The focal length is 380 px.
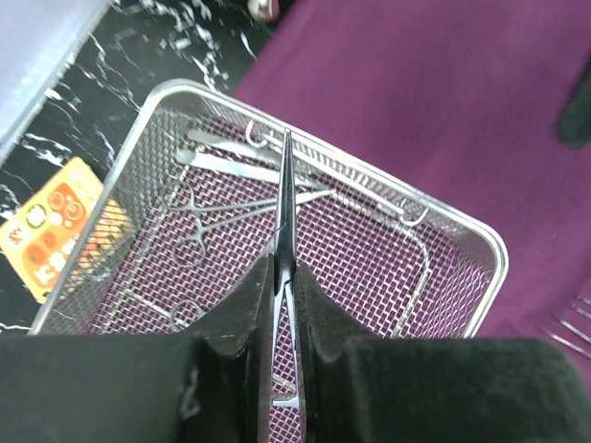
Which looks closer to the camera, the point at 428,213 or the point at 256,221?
the point at 428,213

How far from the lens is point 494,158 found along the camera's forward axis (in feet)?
0.95

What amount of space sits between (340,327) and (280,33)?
0.938ft

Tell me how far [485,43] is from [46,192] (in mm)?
379

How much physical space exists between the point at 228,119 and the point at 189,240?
10.3 centimetres

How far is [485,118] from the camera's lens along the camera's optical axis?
292 millimetres

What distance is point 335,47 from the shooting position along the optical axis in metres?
0.30

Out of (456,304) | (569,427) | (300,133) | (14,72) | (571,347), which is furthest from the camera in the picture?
(14,72)

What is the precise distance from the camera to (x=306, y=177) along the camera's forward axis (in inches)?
11.79

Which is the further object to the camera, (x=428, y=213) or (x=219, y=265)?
(x=219, y=265)

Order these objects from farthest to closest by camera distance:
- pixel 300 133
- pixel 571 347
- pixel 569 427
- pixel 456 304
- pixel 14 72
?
pixel 14 72, pixel 571 347, pixel 456 304, pixel 300 133, pixel 569 427

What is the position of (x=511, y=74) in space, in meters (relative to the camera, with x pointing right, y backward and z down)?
(0.167, -0.291, -0.114)

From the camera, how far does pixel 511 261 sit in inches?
11.29

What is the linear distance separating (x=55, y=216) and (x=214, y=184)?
0.457ft

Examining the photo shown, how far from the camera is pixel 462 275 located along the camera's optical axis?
10.54 inches

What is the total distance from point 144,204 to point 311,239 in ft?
0.45

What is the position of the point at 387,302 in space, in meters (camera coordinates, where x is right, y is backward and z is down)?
(0.071, -0.293, 0.063)

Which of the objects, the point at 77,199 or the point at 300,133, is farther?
the point at 77,199

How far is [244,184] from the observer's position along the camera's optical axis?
12.07 inches

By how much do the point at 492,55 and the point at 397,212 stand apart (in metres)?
0.16

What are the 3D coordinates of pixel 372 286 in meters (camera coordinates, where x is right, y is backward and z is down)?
(0.060, -0.298, 0.051)

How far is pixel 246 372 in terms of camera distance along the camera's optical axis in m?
0.07

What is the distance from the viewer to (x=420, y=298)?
29.2 centimetres
